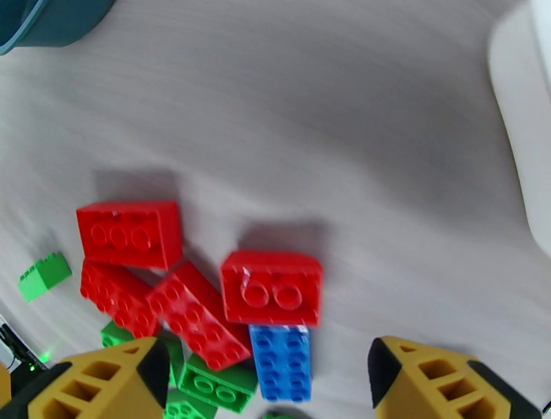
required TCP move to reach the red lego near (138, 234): Left: 0.07m; up: 0.01m; forward: 0.06m.
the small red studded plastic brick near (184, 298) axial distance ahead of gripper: 0.05m.
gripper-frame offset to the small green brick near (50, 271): Left: 0.17m; down: 0.03m; forward: 0.07m.
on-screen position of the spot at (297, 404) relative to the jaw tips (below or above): Below.
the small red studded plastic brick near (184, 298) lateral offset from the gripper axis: Left: 0.05m.
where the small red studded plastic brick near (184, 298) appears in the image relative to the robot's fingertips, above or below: Above.
